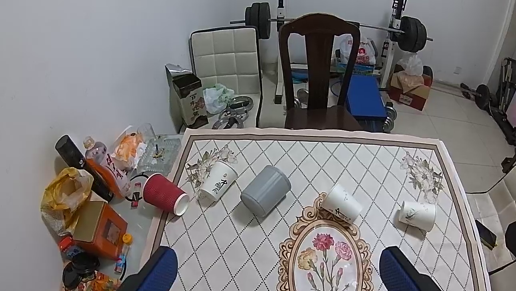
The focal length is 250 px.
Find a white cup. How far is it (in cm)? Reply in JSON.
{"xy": [341, 203], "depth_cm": 55.5}
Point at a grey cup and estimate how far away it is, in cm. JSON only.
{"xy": [265, 190], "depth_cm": 56.4}
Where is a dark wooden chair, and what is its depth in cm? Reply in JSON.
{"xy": [317, 72], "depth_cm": 123.9}
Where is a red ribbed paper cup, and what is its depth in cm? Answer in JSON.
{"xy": [163, 192], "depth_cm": 57.1}
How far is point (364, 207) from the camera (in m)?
0.61
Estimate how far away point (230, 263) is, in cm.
52.9
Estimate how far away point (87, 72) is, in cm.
53.7
